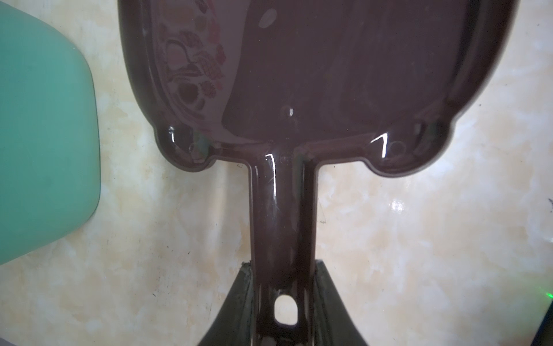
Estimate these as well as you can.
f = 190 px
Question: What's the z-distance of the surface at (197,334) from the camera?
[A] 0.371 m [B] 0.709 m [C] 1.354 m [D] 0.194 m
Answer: [D] 0.194 m

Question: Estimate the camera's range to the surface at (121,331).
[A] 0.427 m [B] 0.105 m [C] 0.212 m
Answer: [C] 0.212 m

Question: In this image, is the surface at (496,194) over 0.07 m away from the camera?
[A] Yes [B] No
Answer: [A] Yes

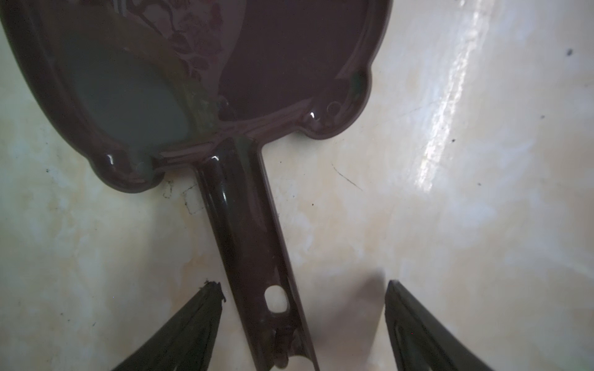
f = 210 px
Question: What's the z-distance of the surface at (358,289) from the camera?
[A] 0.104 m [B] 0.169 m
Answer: [A] 0.104 m

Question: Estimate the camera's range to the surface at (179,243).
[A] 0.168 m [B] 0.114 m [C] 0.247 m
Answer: [B] 0.114 m

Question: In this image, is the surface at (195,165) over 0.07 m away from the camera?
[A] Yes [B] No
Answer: [A] Yes

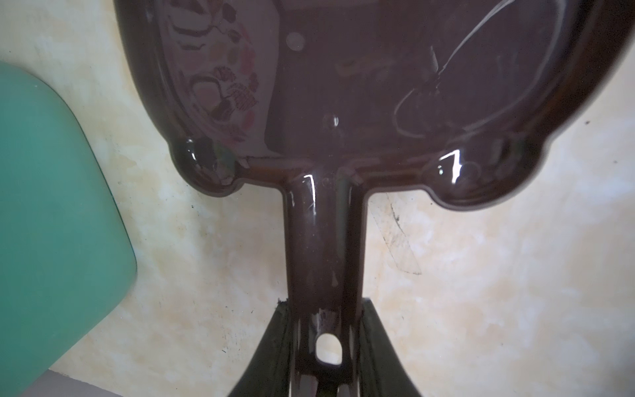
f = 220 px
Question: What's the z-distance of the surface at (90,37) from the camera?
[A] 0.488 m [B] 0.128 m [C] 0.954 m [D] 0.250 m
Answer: [B] 0.128 m

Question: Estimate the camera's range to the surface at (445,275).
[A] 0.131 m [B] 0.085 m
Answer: [A] 0.131 m

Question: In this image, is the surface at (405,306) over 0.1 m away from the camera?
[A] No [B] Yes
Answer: [B] Yes

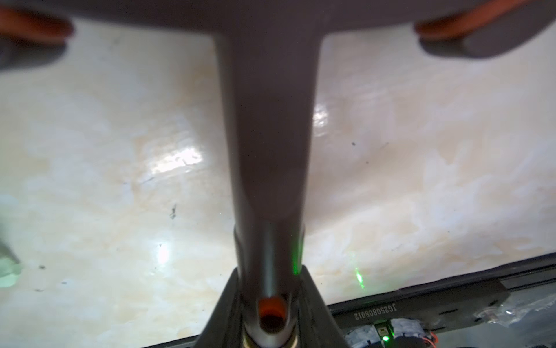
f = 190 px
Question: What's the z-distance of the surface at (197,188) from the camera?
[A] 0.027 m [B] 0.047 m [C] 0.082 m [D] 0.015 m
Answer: [C] 0.082 m

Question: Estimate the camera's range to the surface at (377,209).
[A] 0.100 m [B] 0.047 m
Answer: [A] 0.100 m

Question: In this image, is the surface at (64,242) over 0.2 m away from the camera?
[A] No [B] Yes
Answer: [A] No

